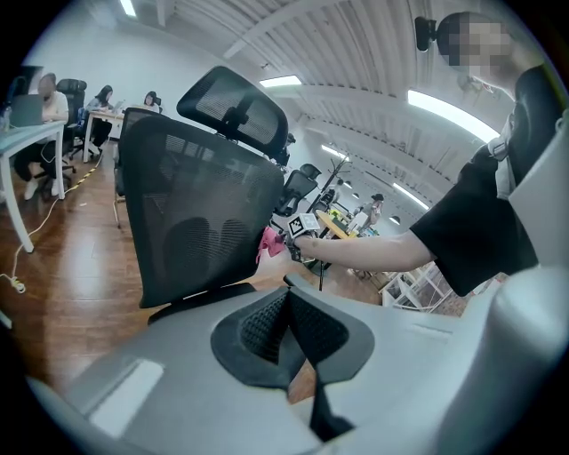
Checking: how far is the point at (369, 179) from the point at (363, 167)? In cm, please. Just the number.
46.4
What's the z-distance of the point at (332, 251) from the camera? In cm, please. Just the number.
36.0
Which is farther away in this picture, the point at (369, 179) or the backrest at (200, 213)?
point at (369, 179)
